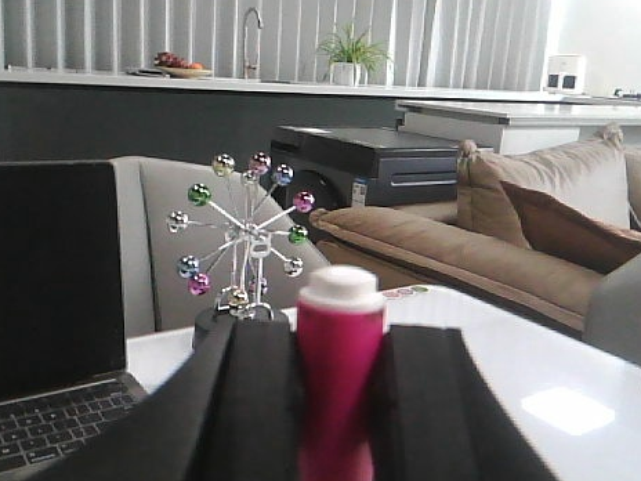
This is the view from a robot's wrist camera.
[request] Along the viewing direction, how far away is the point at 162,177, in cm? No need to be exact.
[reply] 100 cm
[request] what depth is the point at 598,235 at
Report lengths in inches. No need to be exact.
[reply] 66 in
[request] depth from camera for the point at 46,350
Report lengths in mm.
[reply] 637 mm
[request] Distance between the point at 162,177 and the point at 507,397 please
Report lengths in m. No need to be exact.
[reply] 0.57 m
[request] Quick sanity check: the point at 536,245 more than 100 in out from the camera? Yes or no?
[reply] no
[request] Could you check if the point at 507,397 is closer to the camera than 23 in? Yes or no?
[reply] no
